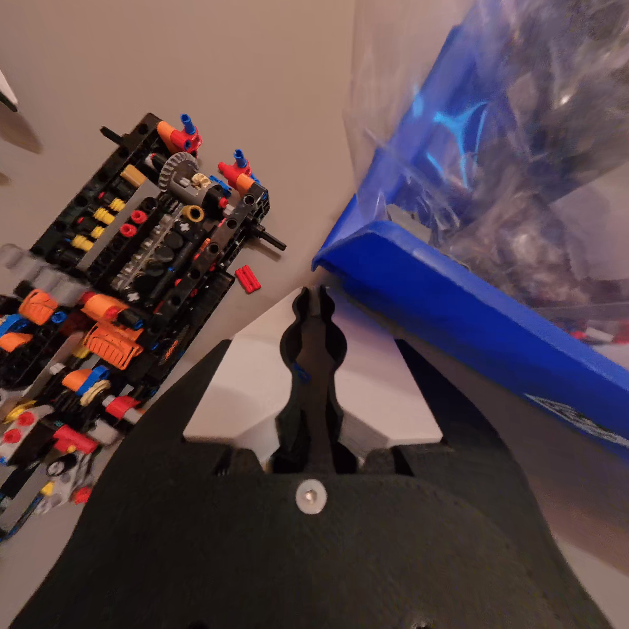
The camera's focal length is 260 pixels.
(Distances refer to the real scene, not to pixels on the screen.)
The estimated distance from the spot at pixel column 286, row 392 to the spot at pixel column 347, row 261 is 49 millimetres.
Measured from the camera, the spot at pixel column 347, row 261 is 94 millimetres away.
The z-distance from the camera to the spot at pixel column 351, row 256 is 86 millimetres.
